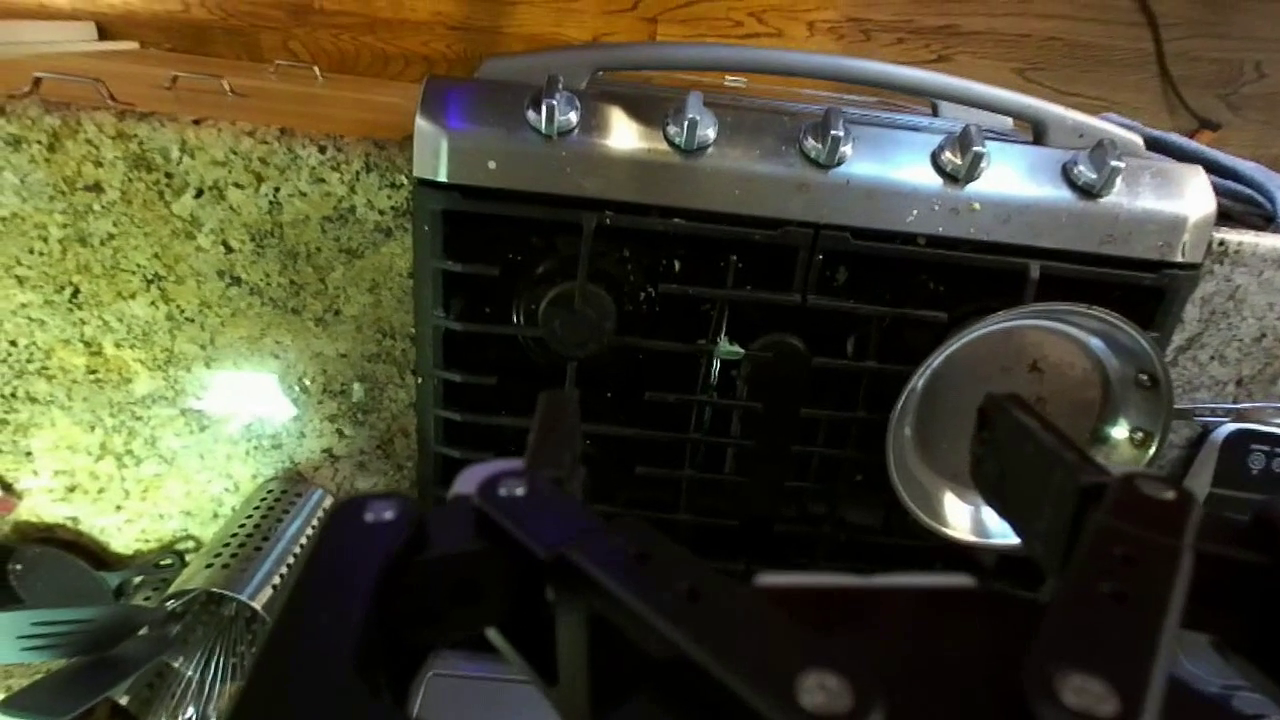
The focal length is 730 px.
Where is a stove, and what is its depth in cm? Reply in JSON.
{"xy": [713, 243], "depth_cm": 69.2}
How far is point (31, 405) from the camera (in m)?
0.782
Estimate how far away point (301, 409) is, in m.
0.786
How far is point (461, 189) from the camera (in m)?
0.671
